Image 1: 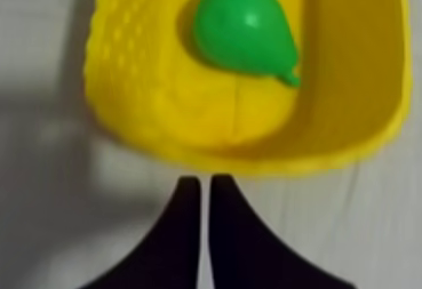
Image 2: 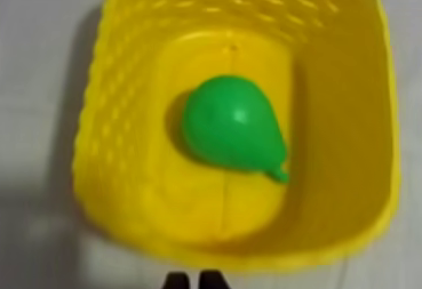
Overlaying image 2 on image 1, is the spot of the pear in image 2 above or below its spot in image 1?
below
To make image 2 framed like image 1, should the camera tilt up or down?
down
